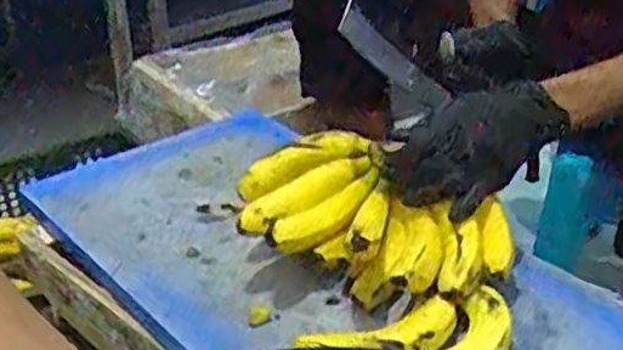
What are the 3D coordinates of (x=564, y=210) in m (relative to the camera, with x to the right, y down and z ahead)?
(0.382, 0.054, 1.219)

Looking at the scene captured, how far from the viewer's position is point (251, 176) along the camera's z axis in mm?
706

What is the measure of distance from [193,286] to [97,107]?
0.86m

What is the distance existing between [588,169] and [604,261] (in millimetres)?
195

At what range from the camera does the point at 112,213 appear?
0.81 meters

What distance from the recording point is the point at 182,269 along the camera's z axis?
73.0cm

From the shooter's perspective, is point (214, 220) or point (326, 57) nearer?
point (214, 220)

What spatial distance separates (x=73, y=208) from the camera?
0.82 m

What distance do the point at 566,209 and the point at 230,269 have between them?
0.67m

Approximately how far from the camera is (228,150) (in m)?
0.93

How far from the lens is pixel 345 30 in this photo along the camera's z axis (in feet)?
2.93

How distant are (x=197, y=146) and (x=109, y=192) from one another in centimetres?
11.9

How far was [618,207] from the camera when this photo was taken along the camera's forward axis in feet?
3.56

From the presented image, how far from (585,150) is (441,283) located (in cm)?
50.1

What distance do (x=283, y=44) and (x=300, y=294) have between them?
84.0 cm

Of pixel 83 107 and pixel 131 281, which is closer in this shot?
pixel 131 281

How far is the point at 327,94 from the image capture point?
1021 mm

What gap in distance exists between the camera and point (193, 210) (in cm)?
80.2

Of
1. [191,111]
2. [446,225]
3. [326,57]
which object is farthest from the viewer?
[191,111]

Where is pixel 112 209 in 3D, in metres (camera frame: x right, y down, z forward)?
(-0.199, 0.035, 0.814)

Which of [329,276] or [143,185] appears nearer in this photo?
[329,276]

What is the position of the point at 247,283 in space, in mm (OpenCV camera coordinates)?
(-55, 93, 695)

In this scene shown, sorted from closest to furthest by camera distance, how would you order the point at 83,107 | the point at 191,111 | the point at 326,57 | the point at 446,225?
the point at 446,225 → the point at 326,57 → the point at 191,111 → the point at 83,107
